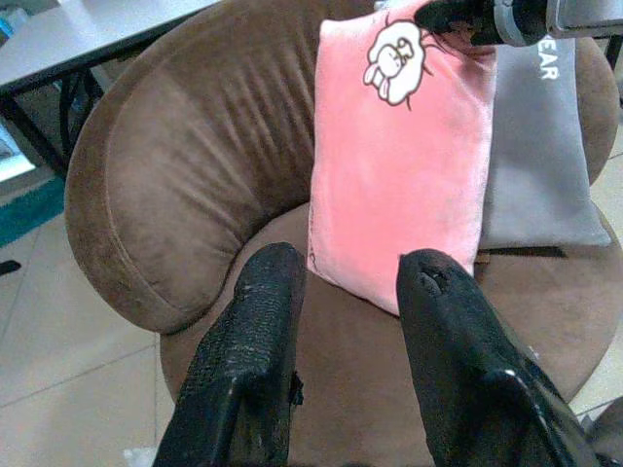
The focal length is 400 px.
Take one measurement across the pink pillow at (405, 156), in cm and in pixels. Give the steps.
Physical size: about 23.8 cm
Edge pixels: (316, 152), (488, 160)
Apparent size = sqrt((488 - 316)^2 + (160 - 152)^2) = 172 px
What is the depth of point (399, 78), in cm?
46.5
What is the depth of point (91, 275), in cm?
59.3
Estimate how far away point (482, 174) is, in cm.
47.0
